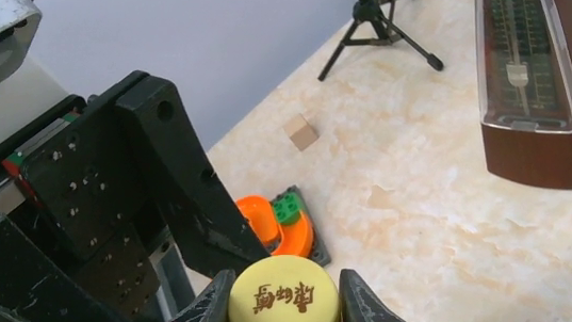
Q: Does the brown wooden metronome lie within 0.2 m of the gripper's fingertips in a direct line?
[A] No
[B] Yes
A: A
Q: If the robot picked up the yellow cap at <282, 300>, which way would it have to carry it in the image to reach the brown wooden metronome, down or up?
[A] down
[B] up
A: B
Q: Compared with the yellow cap at <282, 300>, is the brown wooden metronome farther from the camera or closer to it?
[A] farther
[B] closer
A: A
Q: To reach the brown wooden metronome, which way would the yellow cap at <282, 300> need to slide across the image, right or left?
[A] left
[B] right
A: B
